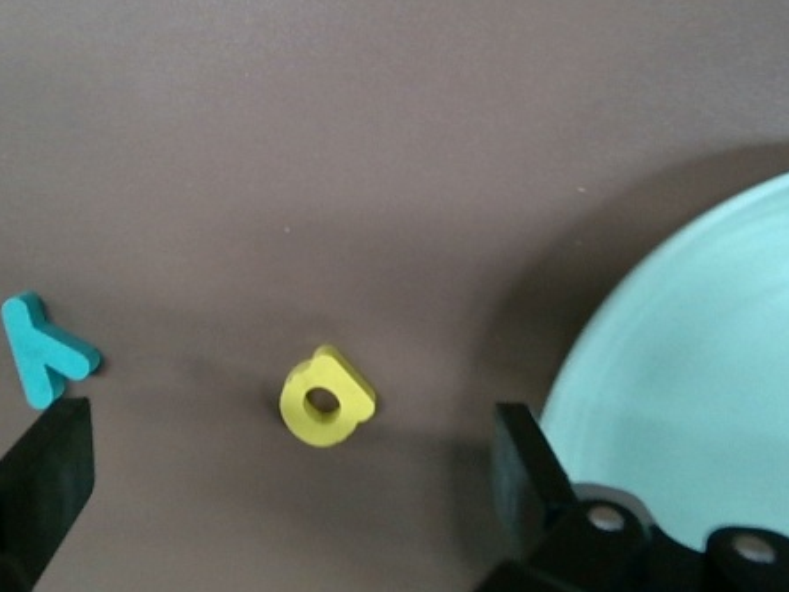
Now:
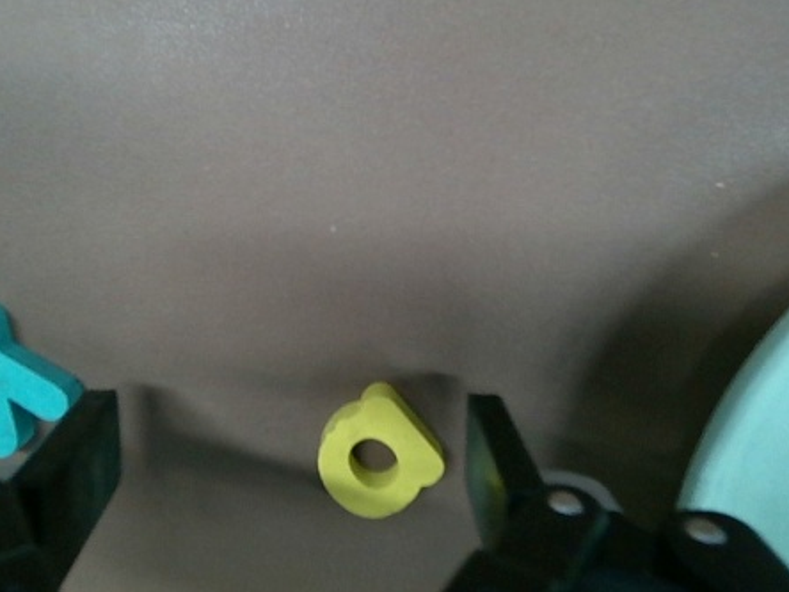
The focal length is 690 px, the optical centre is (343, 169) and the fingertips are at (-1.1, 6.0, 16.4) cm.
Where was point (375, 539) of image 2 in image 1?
[324, 463]
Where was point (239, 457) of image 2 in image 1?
[220, 402]
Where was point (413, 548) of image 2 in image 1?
[353, 470]
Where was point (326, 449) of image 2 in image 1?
[285, 395]
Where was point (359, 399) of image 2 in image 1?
[311, 357]
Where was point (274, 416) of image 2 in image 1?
[247, 371]
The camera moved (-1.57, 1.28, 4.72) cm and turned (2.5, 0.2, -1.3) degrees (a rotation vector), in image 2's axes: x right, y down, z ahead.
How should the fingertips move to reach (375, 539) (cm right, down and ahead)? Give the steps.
Match in image 1: (324, 463)
Lens distortion: small
Corrected for the turn = (324, 463) rotated by (-2.5, -0.2, 1.3) degrees = (314, 499)
Shift in x = 314 - 375 = -61 px
Pixels from centre = 314 - 343 = -29 px
Depth = (focal length × move right - pixels from centre × move ahead) / shift = (690 × (-1.57) - (-29) × 4.72) / (-61) = (-1083.3 - (-136.88)) / (-61) = -946.42 / (-61) = 15.5 cm
Right of the camera = (x - centre x) × depth / focal length = (375 - 343) × 15.5 / 690 = 0.7 cm
Down from the camera = (y - centre y) × depth / focal length = (539 - 169) × 15.5 / 690 = 8.3 cm
From the fingertips = (right, down, depth) - fingertips = (0.7, 8.3, 15.5) - (-1.1, 6.0, 16.4) = (1.8, 2.3, -0.9) cm
Is that point where the fingertips would close? no
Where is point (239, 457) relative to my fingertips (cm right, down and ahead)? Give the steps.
Match in image 1: (220, 402)
Lens distortion: small
Corrected for the turn = (220, 402) rotated by (-2.5, -0.2, 1.3) degrees = (210, 433)
Shift in x = 210 - 239 = -29 px
Pixels from centre = 210 - 343 = -133 px
Depth = (focal length × move right - pixels from centre × move ahead) / shift = (690 × (-1.57) - (-133) × 4.72) / (-29) = (-1083.3 - (-627.76)) / (-29) = -455.54 / (-29) = 15.7 cm
Right of the camera = (x - centre x) × depth / focal length = (239 - 343) × 15.7 / 690 = -2.4 cm
Down from the camera = (y - centre y) × depth / focal length = (457 - 169) × 15.7 / 690 = 6.6 cm
From the fingertips = (right, down, depth) - fingertips = (-2.4, 6.6, 15.7) - (-1.1, 6.0, 16.4) = (-1.3, 0.6, -0.7) cm
Is that point where the fingertips would close? yes
